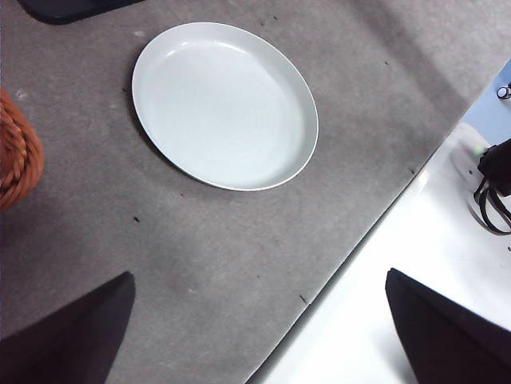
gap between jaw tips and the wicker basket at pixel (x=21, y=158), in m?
0.180 m.
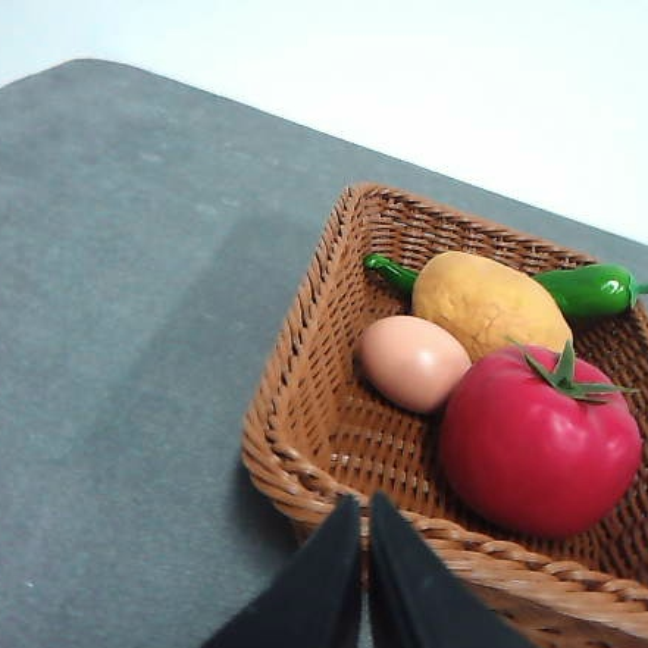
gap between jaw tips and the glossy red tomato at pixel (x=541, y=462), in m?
0.136 m.
